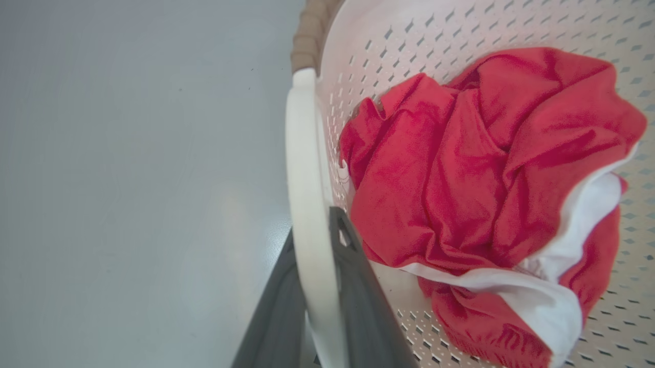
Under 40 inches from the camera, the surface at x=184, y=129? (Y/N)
Y

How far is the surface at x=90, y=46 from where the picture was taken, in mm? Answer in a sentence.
The surface at x=90, y=46 appears at a camera distance of 404 millimeters.

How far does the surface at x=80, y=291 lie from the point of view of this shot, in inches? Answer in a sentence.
The estimated depth of the surface at x=80, y=291 from the camera is 14.8 inches.

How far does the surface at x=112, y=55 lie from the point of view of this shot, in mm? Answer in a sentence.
Seen from the camera, the surface at x=112, y=55 lies at a depth of 405 millimeters.

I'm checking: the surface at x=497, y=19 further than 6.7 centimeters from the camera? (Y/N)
Y

